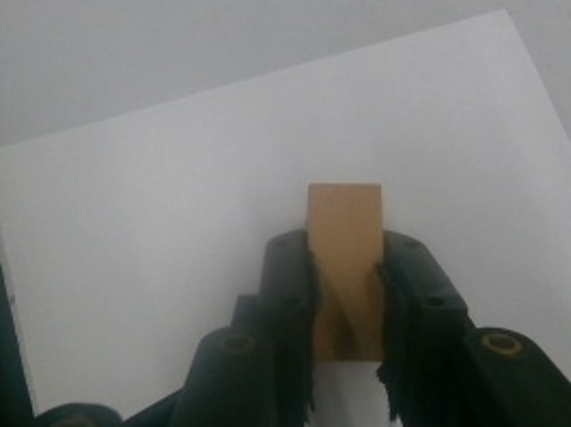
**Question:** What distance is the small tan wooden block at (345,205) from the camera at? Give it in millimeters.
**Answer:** about 93 mm

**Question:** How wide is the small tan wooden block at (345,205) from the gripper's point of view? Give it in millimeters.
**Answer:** about 11 mm

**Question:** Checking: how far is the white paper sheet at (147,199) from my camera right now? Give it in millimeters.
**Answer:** about 118 mm

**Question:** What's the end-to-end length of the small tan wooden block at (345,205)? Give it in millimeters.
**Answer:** about 34 mm

